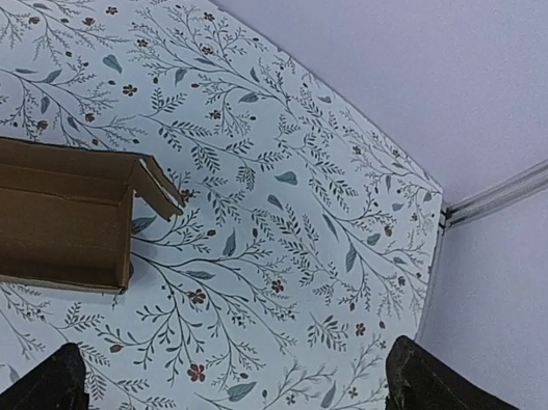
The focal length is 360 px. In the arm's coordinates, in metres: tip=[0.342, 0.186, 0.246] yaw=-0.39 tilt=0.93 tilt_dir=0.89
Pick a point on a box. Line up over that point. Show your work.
Box: pixel (23, 211)
Going straight down, the gripper lands at: (140, 345)
Gap right in the picture: about -0.122 m
Gap up in the picture: about 0.112 m
Picture right, in the arm's axes = (cos(yaw), sin(yaw)) = (cos(-0.39), sin(-0.39)) = (0.925, -0.380)
Picture up, in the arm's axes = (-sin(yaw), cos(yaw)) = (0.380, 0.925)
Move = gap right * picture right + gap up * picture up = -0.122 * (0.925, -0.380) + 0.112 * (0.380, 0.925) = (-0.070, 0.150) m
Goal = tip + move = (0.342, 0.186) + (-0.070, 0.150) = (0.272, 0.336) m
Length of the move = sqrt((-0.070)^2 + 0.150^2) = 0.166 m
Already lined up (within 0.02 m)? 0.166 >= 0.02, so no
